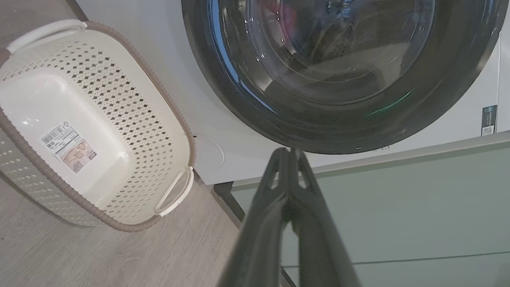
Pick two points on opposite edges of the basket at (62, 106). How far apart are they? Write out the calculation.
Physical span ≈ 29.9 cm
Edge pixels: (11, 43), (156, 222)
Span in the image = √((156 − 11)² + (222 − 43)²) = 230 px
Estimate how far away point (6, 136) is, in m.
0.269
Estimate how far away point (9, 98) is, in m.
0.369
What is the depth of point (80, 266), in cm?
41.8
